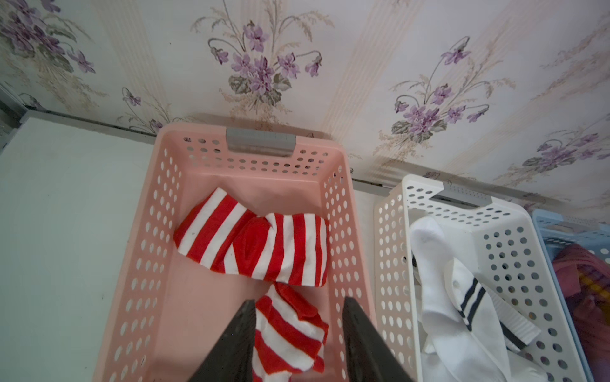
After turning this image 90 degrees to the right, is the white basket @ <488, 227> in the bottom or top half?
Answer:
bottom
Drag the white basket @ <488, 227> horizontally toward the nearest side edge of the frame. Which of its sides is at the back, right or left?
Answer:
left
